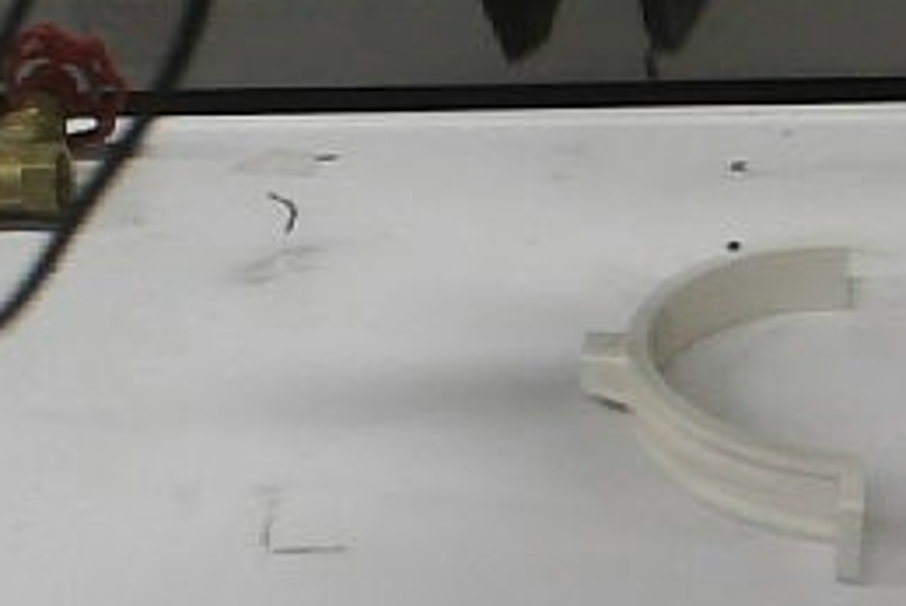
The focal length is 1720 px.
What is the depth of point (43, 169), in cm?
56.1
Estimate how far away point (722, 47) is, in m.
0.664
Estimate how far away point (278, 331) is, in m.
0.502
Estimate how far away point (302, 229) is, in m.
0.568
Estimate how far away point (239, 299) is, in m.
0.523
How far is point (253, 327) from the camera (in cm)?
50.6
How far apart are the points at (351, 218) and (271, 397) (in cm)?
12.1
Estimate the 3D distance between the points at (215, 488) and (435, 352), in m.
0.086
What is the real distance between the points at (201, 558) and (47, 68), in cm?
26.0
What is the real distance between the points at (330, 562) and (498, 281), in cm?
15.0
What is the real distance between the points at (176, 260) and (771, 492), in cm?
23.5
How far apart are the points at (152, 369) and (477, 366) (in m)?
0.091
